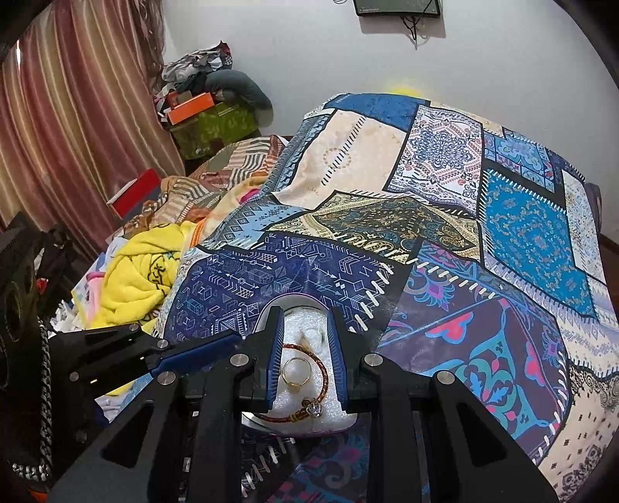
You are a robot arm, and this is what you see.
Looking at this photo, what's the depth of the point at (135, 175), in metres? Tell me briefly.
The point at (135, 175) sits 1.335 metres from the camera.
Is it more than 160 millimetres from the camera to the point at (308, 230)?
Yes.
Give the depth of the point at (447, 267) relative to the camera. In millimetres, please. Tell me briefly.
In this image, the depth of the point at (447, 267) is roughly 183 millimetres.
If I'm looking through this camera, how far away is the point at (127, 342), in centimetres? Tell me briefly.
Seen from the camera, the point at (127, 342) lies at a depth of 11.0 centimetres.
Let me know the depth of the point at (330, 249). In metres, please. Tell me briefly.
The point at (330, 249) sits 0.210 metres from the camera.
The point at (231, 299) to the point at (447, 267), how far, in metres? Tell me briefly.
The point at (231, 299) and the point at (447, 267) are 0.196 metres apart.
